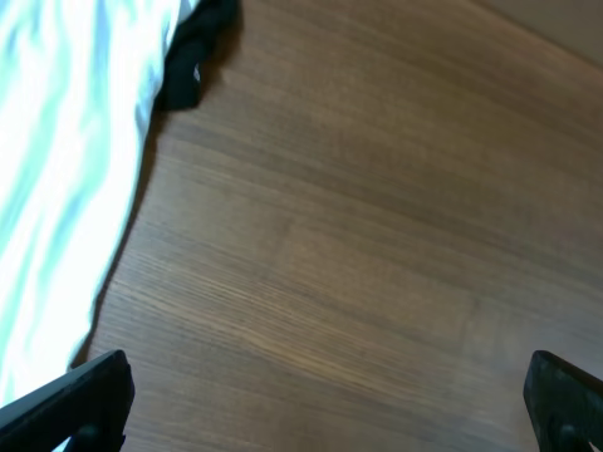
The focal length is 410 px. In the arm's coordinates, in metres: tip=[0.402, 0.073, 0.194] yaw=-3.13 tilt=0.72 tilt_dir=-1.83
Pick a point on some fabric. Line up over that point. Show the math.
Fabric: pixel (48, 64)
Spot straight below the gripper: (265, 338)
Error right in the image ≈ -0.153 m
Error up in the image ≈ 0.176 m
Image right, in the arm's axes = (cos(yaw), sin(yaw)) = (cos(-3.13), sin(-3.13)) = (-1.000, -0.012)
Image up, in the arm's axes = (-sin(yaw), cos(yaw)) = (0.012, -1.000)
Move = error right · image right + error up · image up = -0.153 · (-1.000, -0.012) + 0.176 · (0.012, -1.000) = (0.155, -0.174) m
Target = tip + move = (0.402, 0.073) + (0.155, -0.174) = (0.557, -0.101) m
Length of the move = √(0.155² + (-0.174)²) = 0.233 m
Lined up before the move (within 0.02 m)? 0.233 ≥ 0.02, so no
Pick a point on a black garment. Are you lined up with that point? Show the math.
Black garment: pixel (201, 20)
Spot straight below the gripper: (265, 338)
Error right in the image ≈ -0.060 m
Error up in the image ≈ 0.233 m
Image right, in the arm's axes = (cos(yaw), sin(yaw)) = (cos(-3.13), sin(-3.13)) = (-1.000, -0.012)
Image up, in the arm's axes = (-sin(yaw), cos(yaw)) = (0.012, -1.000)
Move = error right · image right + error up · image up = -0.060 · (-1.000, -0.012) + 0.233 · (0.012, -1.000) = (0.063, -0.232) m
Target = tip + move = (0.402, 0.073) + (0.063, -0.232) = (0.465, -0.159) m
Length of the move = √(0.063² + (-0.232)²) = 0.240 m
Lined up (within 0.02 m)? 0.240 ≥ 0.02, so no
